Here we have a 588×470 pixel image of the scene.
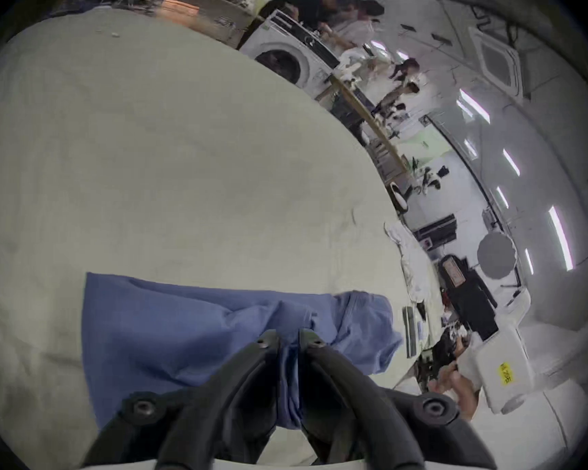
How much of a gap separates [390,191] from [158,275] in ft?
13.832

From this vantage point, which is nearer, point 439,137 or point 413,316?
point 413,316

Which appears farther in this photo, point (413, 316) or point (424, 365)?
point (424, 365)

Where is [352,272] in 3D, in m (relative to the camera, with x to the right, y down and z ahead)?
(0.117, 0.074, 0.367)

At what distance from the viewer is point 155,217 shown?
0.153 meters

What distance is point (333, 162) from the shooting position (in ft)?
1.766

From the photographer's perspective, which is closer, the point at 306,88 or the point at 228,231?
the point at 228,231

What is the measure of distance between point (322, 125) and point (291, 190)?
0.494 metres

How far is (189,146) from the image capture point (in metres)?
0.209

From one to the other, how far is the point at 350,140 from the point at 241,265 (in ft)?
3.147

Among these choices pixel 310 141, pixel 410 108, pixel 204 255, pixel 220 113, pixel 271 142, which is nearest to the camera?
pixel 204 255

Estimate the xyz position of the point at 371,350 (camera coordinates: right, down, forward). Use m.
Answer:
(0.125, 0.181, 0.256)

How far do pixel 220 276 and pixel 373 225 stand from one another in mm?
506

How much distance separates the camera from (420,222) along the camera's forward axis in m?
4.175

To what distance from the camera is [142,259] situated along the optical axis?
0.432ft

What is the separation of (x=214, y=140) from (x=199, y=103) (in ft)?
0.298

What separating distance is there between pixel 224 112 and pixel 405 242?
74.3 cm

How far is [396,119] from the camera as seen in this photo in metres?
3.419

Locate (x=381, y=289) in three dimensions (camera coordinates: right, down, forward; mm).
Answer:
(220, 134, 440)

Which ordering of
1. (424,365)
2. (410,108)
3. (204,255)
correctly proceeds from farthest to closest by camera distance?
(410,108)
(424,365)
(204,255)

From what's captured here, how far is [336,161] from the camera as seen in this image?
1.871 ft

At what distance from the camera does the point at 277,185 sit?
304 mm

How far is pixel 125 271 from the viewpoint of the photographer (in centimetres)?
11.7
